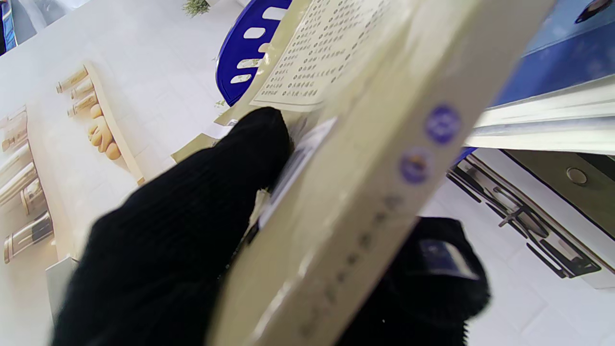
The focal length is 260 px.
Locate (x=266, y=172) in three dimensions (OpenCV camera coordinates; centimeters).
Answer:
(-1.0, -0.3, 8.3)

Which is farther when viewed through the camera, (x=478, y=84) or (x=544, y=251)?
(x=544, y=251)

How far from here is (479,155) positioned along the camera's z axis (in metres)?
0.386

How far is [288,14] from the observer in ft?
0.627

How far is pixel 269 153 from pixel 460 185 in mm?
376

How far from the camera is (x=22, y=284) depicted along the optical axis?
18.53 inches

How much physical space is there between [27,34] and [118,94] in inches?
78.54

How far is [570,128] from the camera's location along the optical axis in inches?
4.20

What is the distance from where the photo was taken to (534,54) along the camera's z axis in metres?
0.127

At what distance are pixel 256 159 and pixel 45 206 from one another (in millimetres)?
684

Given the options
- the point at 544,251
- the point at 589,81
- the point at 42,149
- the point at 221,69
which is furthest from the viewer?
the point at 42,149

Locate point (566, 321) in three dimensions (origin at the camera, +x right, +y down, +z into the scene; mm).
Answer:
(312, 161, 296)

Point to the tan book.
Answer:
[365,158]

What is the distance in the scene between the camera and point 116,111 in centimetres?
59.8

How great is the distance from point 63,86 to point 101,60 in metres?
0.120

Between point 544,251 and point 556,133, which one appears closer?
point 556,133

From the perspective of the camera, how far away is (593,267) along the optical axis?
31.2 centimetres

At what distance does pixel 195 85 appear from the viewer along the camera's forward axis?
58.3 centimetres
